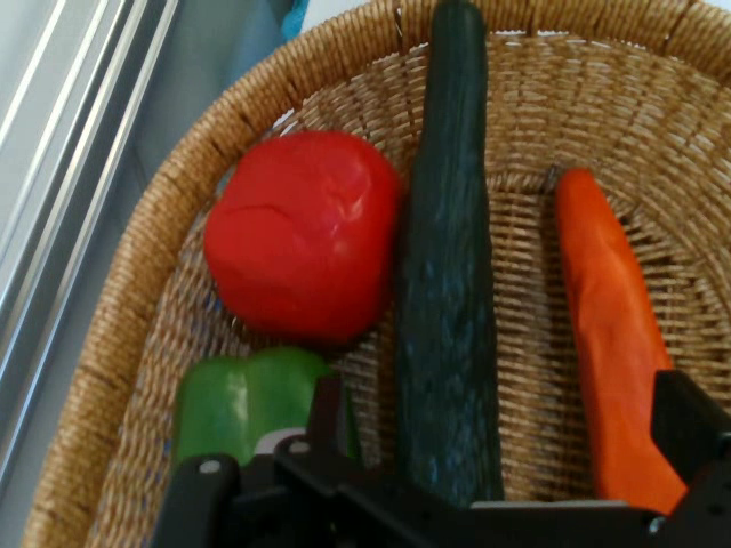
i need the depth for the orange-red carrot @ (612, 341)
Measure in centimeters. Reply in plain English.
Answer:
It's roughly 23.6 cm from the lens.
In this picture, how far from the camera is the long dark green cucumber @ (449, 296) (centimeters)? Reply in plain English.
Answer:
Close to 22.2 cm.
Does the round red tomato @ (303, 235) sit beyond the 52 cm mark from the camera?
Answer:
No.
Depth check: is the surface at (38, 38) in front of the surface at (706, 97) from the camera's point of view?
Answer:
No.
